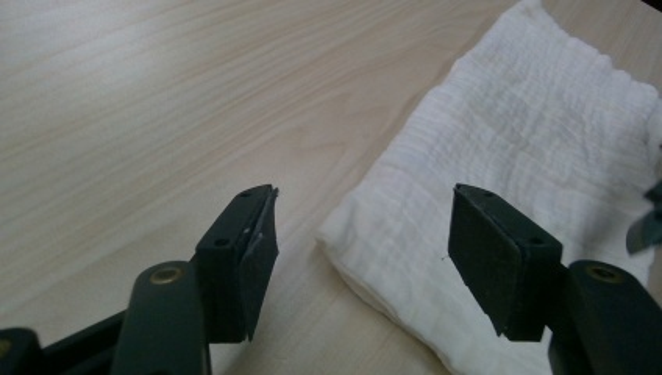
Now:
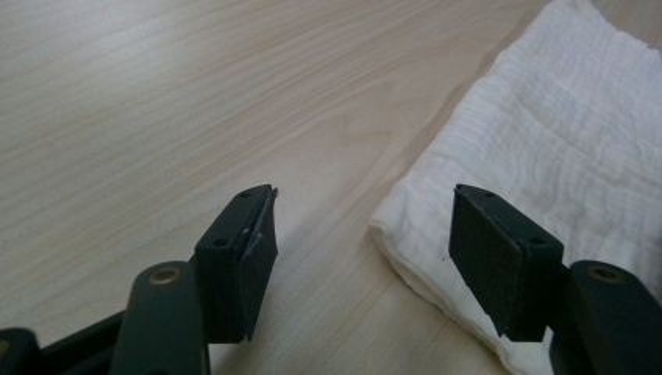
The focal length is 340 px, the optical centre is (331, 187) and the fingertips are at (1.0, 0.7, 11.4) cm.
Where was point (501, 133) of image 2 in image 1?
[452, 141]
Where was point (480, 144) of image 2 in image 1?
[428, 153]
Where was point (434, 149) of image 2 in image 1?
[384, 159]
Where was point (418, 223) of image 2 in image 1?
[364, 234]
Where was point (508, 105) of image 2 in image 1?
[460, 113]
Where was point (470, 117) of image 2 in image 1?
[422, 127]
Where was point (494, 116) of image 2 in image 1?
[445, 124]
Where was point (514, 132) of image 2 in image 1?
[465, 139]
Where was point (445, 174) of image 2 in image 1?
[393, 183]
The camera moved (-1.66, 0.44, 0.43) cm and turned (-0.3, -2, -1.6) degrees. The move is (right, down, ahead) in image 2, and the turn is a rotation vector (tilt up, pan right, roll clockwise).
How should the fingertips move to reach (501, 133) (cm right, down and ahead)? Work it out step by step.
Match in image 1: (452, 141)
Lens distortion: small
Corrected for the turn = (452, 141) rotated by (0.3, 2, 1.6) degrees = (467, 142)
Parallax in x = 467 - 501 = -34 px
Pixels from centre = 467 - 331 = 136 px
Depth = (focal length * move right - pixels from centre * move ahead) / parallax = (340 * (-1.66) - 136 * 0.43) / (-34) = (-564.4 - 58.48) / (-34) = -622.88 / (-34) = 18.3 cm
Right of the camera = (x - centre x) * depth / focal length = (501 - 331) * 18.3 / 340 = 9.2 cm
Down from the camera = (y - centre y) * depth / focal length = (133 - 187) * 18.3 / 340 = -2.9 cm
Offset = (right, down, depth) - fingertips = (9.2, -2.9, 18.3) - (1.0, 0.7, 11.4) = (8.2, -3.6, 6.9) cm
Would the fingertips close on that exact spot? no
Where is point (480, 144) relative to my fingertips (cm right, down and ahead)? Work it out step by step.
Match in image 1: (428, 153)
Lens distortion: small
Corrected for the turn = (428, 153) rotated by (0.3, 2, 1.6) degrees = (442, 154)
Parallax in x = 442 - 480 = -38 px
Pixels from centre = 442 - 331 = 111 px
Depth = (focal length * move right - pixels from centre * move ahead) / parallax = (340 * (-1.66) - 111 * 0.43) / (-38) = (-564.4 - 47.73) / (-38) = -612.13 / (-38) = 16.1 cm
Right of the camera = (x - centre x) * depth / focal length = (480 - 331) * 16.1 / 340 = 7.1 cm
Down from the camera = (y - centre y) * depth / focal length = (144 - 187) * 16.1 / 340 = -2.0 cm
Offset = (right, down, depth) - fingertips = (7.1, -2.0, 16.1) - (1.0, 0.7, 11.4) = (6.1, -2.7, 4.7) cm
Would the fingertips close on that exact spot? no
